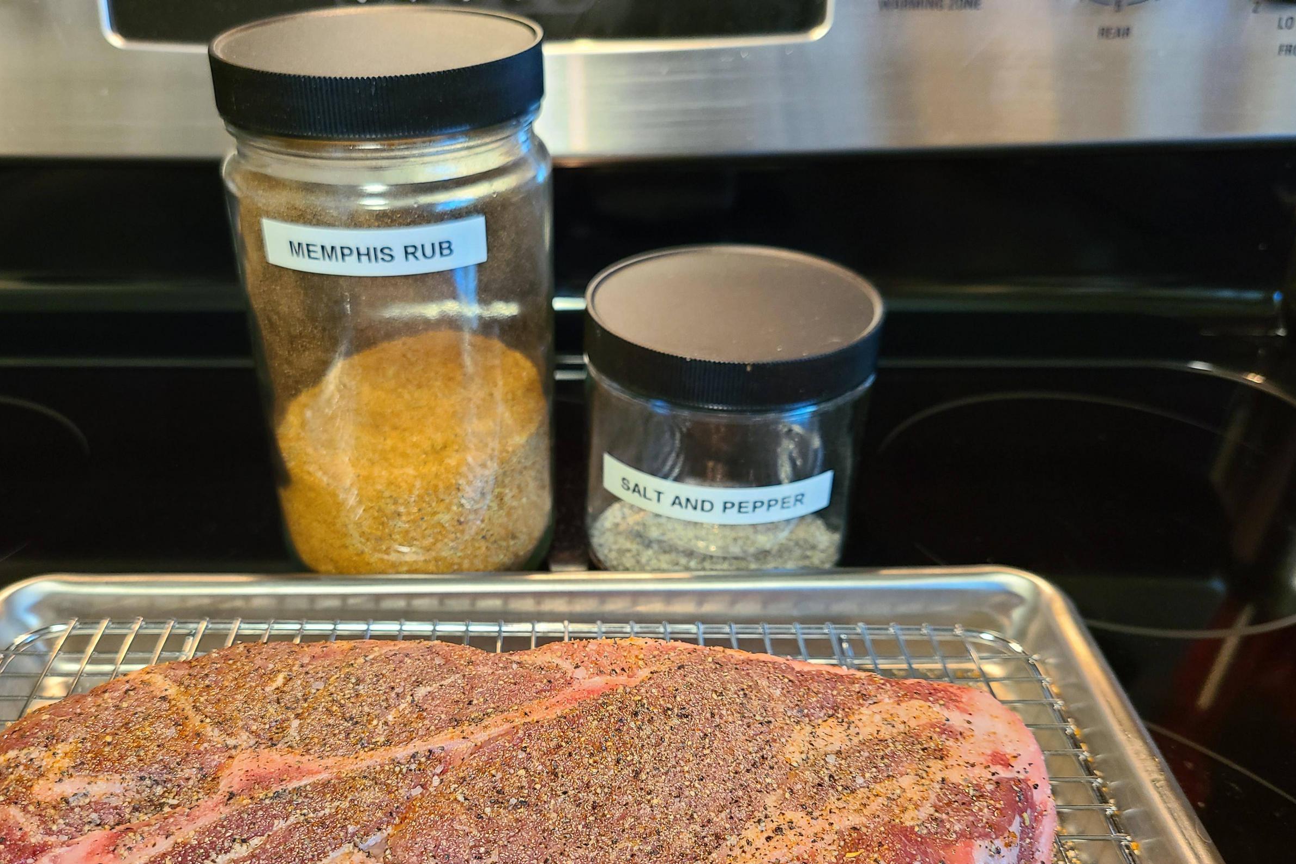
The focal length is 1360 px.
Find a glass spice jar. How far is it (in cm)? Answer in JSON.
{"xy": [723, 408], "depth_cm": 38.7}
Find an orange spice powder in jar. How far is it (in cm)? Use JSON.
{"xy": [420, 459], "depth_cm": 40.6}
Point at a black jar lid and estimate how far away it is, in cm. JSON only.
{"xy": [734, 325], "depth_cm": 40.2}
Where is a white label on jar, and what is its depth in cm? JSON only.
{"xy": [717, 497], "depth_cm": 40.5}
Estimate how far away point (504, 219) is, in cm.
38.9
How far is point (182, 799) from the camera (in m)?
0.32
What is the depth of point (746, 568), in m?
0.43
